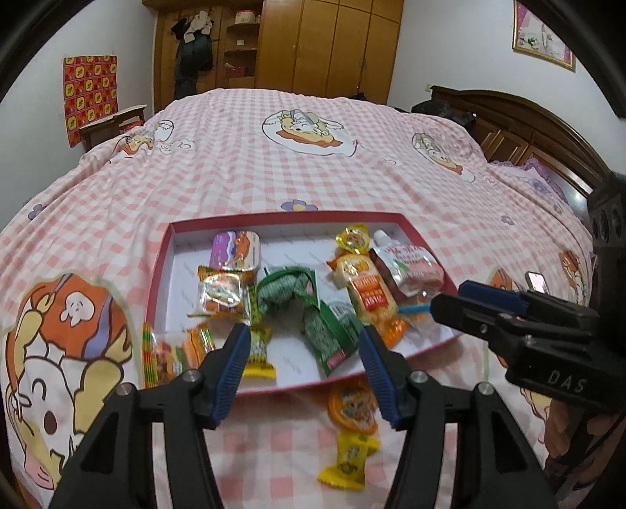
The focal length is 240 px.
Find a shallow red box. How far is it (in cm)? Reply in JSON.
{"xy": [156, 270], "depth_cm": 18.2}
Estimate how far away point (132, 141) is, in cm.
52.7
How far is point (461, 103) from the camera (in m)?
1.25
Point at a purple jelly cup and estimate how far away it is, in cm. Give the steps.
Position in the image: (234, 251)
Edge pixels: (211, 251), (260, 251)
Apparent size = 260 - 211 = 49 px
Physical size ≈ 4.8 cm
Depth = focal length · physical size / apparent size = 240 · 4.8 / 49 = 23.5 cm
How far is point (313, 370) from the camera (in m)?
0.17
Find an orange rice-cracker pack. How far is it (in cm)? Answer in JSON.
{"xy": [363, 289], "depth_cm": 20.7}
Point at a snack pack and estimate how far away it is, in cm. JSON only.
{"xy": [172, 352], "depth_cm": 14.1}
